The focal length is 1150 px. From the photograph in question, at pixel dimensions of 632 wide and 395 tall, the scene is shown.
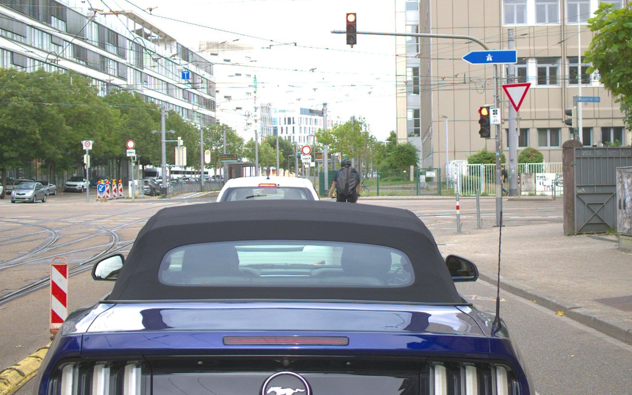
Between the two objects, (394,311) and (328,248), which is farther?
(328,248)

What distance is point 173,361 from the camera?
366 cm

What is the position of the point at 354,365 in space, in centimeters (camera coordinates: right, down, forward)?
(12, 52, 357)

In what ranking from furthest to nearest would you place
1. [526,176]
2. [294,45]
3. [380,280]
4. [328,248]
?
[526,176], [294,45], [380,280], [328,248]

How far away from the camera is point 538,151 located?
242 ft

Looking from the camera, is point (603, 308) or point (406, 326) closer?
point (406, 326)

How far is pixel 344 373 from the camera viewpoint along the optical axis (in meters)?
3.53

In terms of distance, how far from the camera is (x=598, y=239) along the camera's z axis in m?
22.6

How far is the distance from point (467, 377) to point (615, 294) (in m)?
10.4

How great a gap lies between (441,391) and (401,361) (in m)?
0.17

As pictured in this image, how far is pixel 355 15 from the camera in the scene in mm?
29183

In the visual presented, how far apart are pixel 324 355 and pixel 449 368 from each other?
0.40 meters

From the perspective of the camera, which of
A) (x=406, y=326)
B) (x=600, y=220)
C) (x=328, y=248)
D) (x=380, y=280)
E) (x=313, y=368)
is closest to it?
(x=313, y=368)

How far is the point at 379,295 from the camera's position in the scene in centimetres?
461

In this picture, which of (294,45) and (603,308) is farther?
(294,45)

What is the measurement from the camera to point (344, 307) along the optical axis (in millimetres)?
4167

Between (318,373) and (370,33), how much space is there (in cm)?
2663

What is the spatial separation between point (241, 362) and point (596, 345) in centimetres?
753

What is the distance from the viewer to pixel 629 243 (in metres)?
21.2

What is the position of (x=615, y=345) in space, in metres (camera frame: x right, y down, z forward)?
(2.73, 1.35, 10.50)

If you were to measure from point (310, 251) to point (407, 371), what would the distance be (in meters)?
1.11

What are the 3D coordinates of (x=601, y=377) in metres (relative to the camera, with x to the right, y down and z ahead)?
(2.18, 1.37, 8.81)

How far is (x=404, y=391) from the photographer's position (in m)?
3.69
